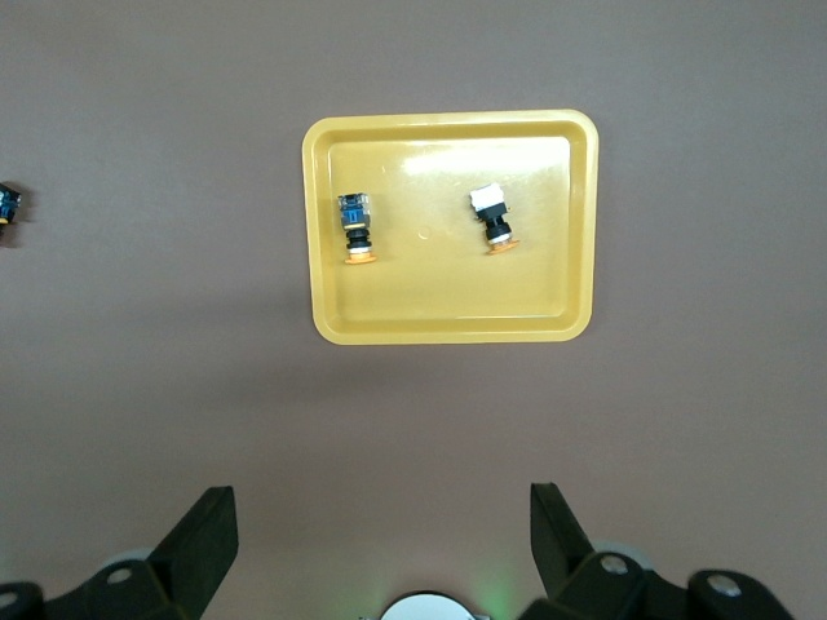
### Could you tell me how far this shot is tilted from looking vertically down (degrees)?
12°

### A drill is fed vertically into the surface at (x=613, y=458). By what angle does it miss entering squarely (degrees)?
0°

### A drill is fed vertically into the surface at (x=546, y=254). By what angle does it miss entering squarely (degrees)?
1°

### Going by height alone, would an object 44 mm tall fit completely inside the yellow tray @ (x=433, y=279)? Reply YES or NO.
NO

